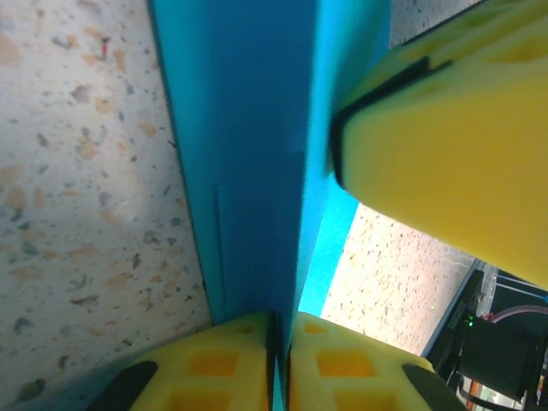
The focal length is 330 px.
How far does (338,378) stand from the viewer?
59mm

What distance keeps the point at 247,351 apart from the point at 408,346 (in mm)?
210

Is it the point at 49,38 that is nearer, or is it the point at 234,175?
the point at 49,38

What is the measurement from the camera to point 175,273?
0.232ft

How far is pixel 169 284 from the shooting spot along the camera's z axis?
0.070 metres

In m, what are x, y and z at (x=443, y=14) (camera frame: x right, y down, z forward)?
(0.079, -0.089, 0.155)

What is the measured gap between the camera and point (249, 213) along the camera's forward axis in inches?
2.87

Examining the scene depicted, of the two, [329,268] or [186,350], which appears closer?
[186,350]

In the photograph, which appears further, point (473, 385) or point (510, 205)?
point (473, 385)

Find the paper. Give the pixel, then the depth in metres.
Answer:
(248, 128), 0.064 metres

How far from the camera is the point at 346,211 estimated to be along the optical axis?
0.114 metres

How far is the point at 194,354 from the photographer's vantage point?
0.222 ft

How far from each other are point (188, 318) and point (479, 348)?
35.1 centimetres

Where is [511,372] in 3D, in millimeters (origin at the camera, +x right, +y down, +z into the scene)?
(220, 156, 306)

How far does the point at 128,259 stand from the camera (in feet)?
0.202

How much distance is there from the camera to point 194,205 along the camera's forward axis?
0.069 m

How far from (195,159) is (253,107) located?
0.015m
